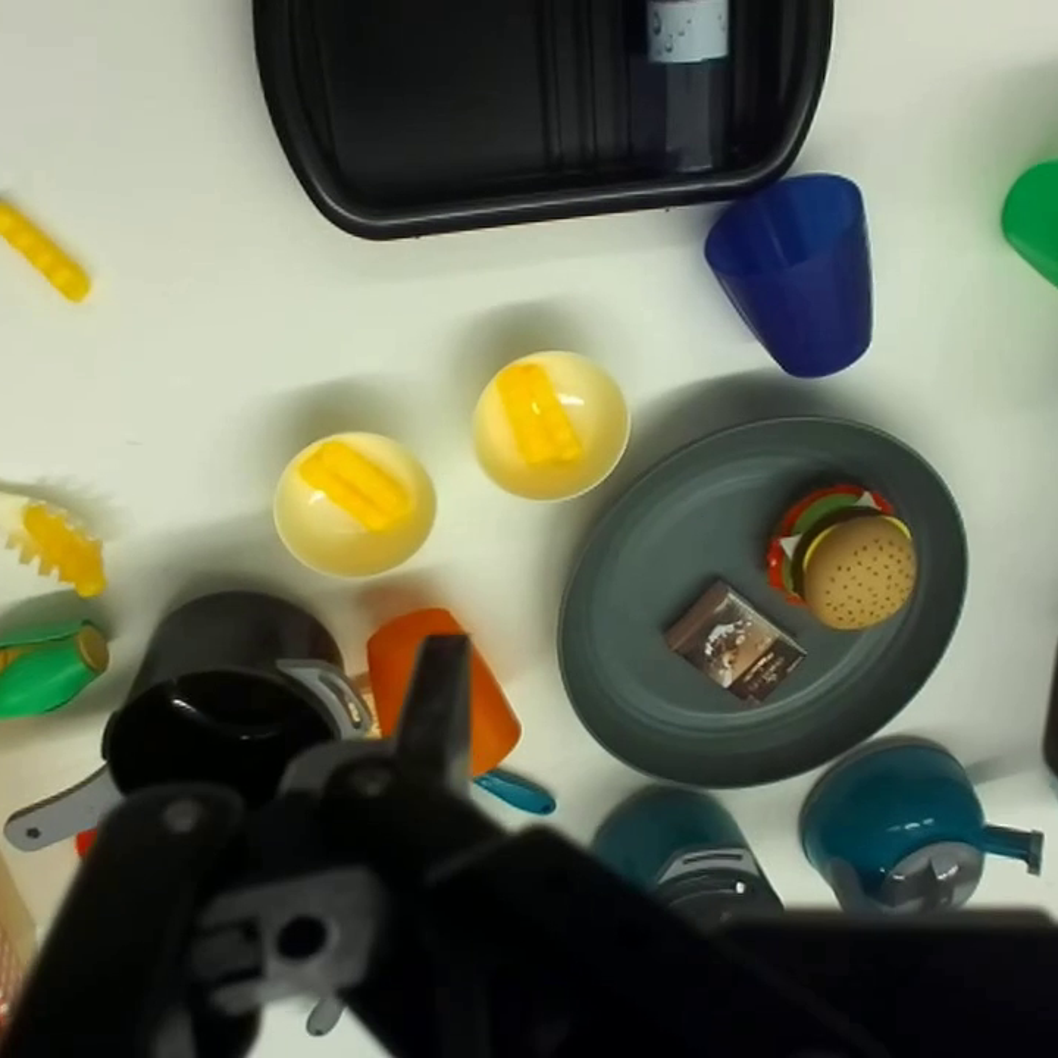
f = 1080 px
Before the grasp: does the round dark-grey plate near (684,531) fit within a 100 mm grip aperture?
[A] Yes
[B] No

[B]

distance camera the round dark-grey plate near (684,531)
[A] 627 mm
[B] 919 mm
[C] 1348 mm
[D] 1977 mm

[A]

